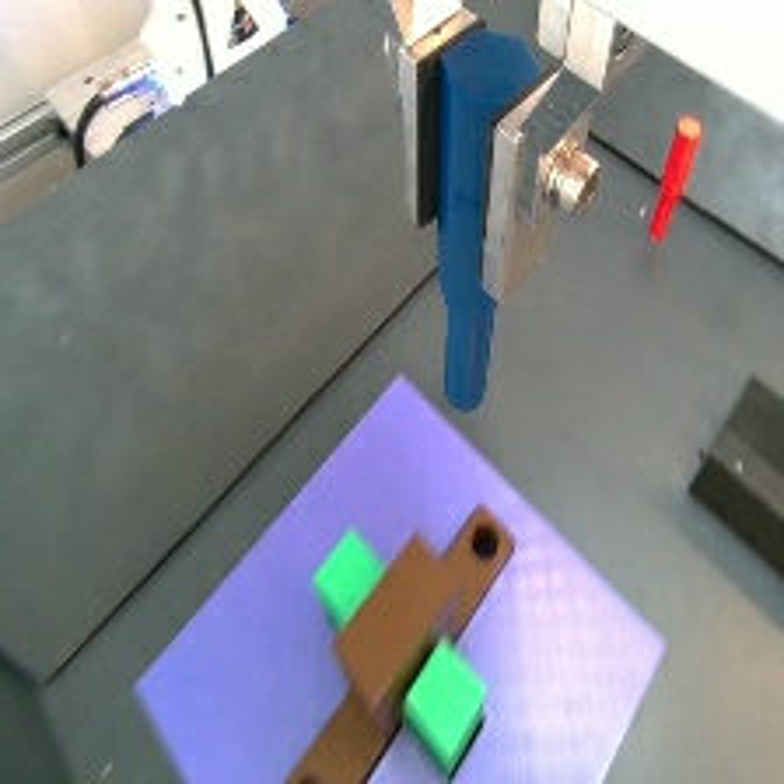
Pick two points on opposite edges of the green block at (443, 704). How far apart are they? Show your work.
True size ≈ 3.4 cm
Opposite edges: (415, 687), (478, 725)
Apparent size = sqrt((478 - 415)^2 + (725 - 687)^2) = 74 px
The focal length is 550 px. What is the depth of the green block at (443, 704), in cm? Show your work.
Depth = focal length * true size / apparent size = 550 * 3.4 / 74 = 25.3 cm
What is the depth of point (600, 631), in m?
0.341
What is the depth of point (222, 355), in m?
0.435
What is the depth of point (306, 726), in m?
0.317
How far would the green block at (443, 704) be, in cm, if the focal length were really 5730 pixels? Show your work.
Depth = focal length * true size / apparent size = 5730 * 3.4 / 74 = 263.3 cm
